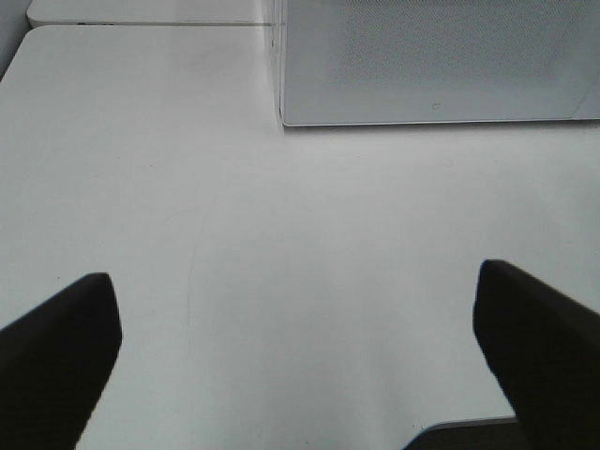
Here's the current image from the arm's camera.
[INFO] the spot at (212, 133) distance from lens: 53.5 centimeters
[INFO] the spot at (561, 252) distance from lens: 44.7 centimeters
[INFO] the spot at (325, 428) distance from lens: 33.4 centimeters
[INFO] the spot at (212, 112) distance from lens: 56.0 centimeters
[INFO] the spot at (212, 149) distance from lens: 51.7 centimeters
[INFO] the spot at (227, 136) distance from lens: 53.2 centimeters
